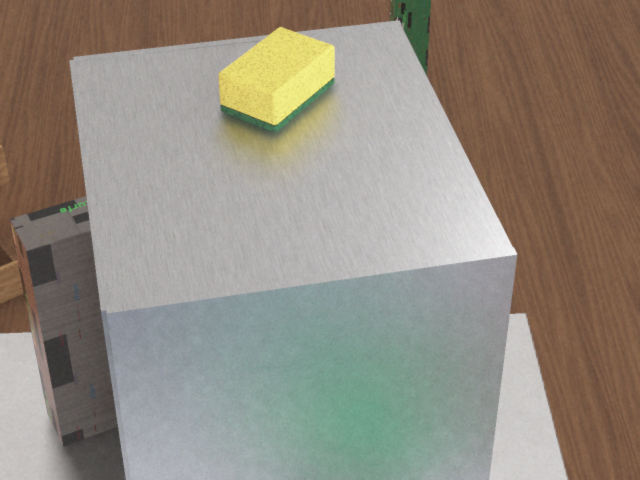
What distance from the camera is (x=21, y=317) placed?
2828 mm

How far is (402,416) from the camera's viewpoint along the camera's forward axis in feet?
3.32

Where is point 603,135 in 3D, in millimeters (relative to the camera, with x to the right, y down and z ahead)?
(716, -264, 3336)

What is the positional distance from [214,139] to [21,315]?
6.230 feet

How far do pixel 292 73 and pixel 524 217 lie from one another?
2109mm

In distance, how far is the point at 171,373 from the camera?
0.93 metres

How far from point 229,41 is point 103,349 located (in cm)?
39.8

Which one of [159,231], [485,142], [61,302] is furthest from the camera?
[485,142]

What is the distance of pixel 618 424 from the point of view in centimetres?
259.2

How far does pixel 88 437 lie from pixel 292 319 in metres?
0.60

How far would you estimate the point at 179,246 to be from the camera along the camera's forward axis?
93.5 centimetres

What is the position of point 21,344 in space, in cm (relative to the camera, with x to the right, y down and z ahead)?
(-35.2, 12.3, 155.7)

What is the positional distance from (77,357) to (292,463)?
421mm

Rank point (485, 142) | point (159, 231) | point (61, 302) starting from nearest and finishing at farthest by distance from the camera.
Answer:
point (159, 231) < point (61, 302) < point (485, 142)

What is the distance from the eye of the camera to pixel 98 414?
1431 millimetres

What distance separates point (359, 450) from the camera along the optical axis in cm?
102.6

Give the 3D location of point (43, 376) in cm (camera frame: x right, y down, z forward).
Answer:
(-29.5, 14.6, 140.9)

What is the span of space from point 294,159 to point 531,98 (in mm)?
2536

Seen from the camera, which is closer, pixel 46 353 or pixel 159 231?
pixel 159 231

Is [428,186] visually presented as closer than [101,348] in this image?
Yes

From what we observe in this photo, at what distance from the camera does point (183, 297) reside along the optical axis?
89.3 cm

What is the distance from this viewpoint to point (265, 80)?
1030 millimetres

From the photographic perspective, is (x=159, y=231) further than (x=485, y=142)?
No
